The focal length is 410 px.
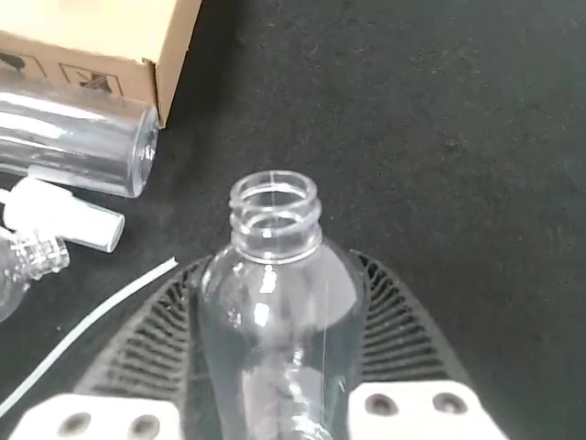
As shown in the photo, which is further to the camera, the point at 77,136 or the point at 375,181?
the point at 375,181

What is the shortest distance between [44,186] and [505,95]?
24.9 cm

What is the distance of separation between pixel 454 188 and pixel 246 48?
0.135m

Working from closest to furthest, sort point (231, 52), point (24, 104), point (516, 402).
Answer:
point (24, 104) < point (516, 402) < point (231, 52)

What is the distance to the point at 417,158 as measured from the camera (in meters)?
0.225

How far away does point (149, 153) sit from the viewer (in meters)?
0.184

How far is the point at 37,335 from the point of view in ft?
0.554

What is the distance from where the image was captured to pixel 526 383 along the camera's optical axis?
196 mm

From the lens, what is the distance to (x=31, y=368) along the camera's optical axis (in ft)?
0.541

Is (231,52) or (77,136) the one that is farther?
(231,52)

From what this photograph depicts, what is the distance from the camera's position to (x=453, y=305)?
20.2cm

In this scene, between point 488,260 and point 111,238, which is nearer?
point 111,238

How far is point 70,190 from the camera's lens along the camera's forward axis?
188 mm

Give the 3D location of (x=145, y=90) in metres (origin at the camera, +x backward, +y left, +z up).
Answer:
(-0.168, 0.057, 0.050)

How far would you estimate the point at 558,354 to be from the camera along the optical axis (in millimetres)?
203

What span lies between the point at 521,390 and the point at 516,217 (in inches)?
3.40

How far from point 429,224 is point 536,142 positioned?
89mm

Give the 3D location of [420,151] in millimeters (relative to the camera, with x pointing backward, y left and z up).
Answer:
(-227, -72, 34)

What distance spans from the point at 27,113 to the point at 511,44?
10.67 inches

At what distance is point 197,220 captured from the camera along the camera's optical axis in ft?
0.637

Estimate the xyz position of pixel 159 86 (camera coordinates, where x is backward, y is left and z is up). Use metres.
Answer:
(-0.169, 0.052, 0.052)

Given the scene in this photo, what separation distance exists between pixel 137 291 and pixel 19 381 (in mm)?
54

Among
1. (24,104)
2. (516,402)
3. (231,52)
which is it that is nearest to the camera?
(24,104)
